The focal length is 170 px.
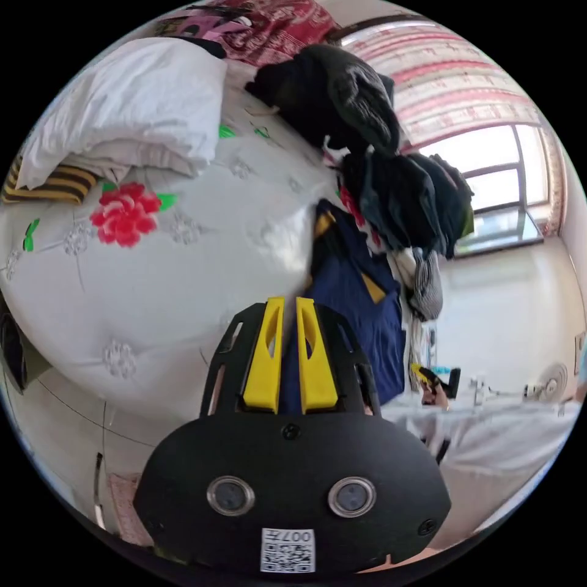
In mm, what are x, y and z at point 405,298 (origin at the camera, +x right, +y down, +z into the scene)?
(501, -4, 690)

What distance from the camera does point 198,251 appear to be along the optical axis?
154 mm

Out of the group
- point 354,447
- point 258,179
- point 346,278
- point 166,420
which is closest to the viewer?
point 354,447

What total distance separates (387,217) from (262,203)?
0.438 m

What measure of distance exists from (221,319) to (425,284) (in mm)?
755

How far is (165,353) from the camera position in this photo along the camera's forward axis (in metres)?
0.117

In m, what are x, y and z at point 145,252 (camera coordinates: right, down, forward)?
(-0.136, -0.042, 0.117)

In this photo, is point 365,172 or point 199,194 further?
point 365,172

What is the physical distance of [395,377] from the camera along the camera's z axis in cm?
42.8

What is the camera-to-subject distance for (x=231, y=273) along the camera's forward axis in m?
0.177

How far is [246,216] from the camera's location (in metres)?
0.199

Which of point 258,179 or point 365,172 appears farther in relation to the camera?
point 365,172

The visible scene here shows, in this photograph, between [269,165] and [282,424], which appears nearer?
[282,424]

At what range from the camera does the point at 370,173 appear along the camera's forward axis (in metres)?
0.406

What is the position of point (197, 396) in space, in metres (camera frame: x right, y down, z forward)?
(-0.091, 0.091, 0.129)

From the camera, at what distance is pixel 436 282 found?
603 millimetres

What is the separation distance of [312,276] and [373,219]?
390 mm

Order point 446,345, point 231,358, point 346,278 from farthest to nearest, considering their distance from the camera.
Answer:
point 446,345 > point 346,278 > point 231,358

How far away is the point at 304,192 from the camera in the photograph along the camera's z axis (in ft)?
0.951

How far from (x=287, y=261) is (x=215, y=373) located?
188 mm

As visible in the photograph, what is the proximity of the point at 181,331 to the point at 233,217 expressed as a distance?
0.139m

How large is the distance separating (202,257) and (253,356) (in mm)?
128

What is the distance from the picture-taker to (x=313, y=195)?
30.9 cm
